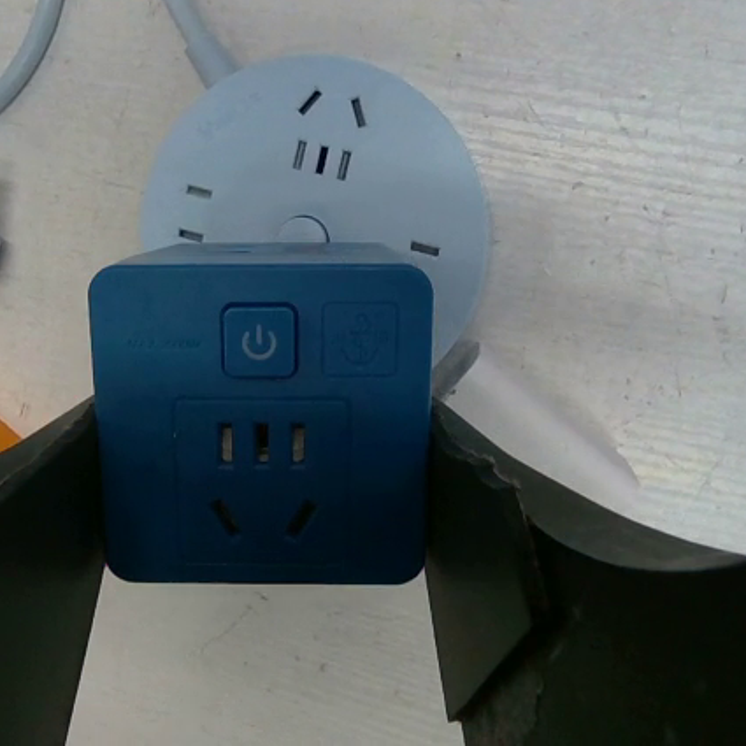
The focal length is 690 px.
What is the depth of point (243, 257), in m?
0.13
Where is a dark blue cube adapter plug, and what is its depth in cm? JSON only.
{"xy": [258, 430], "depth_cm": 12.0}
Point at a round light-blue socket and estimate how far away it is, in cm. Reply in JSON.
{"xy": [316, 185], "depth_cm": 18.8}
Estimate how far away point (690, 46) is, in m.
0.18
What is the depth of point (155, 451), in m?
0.12
